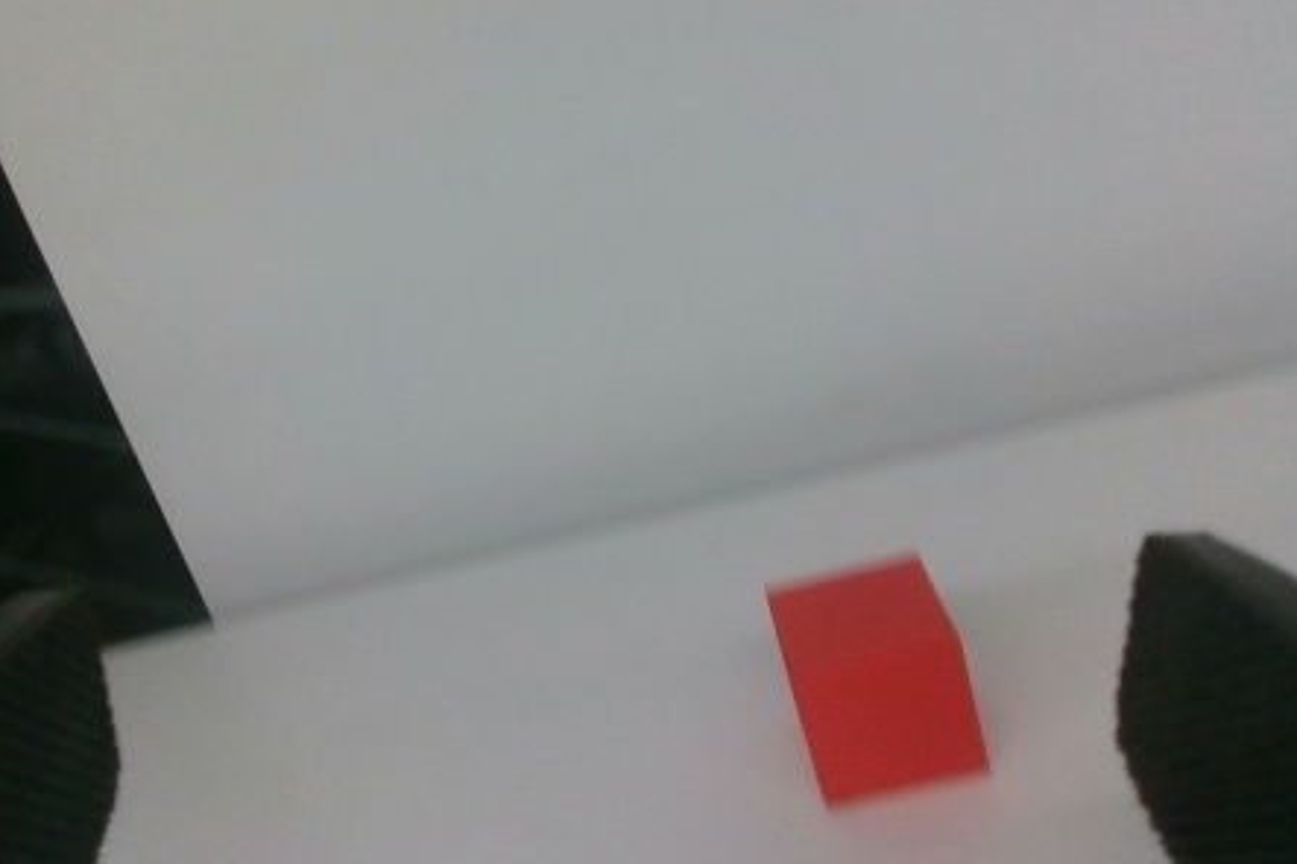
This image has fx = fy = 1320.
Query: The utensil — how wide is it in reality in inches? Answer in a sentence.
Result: I can't find the utensil in this picture.
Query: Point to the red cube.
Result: (882,678)
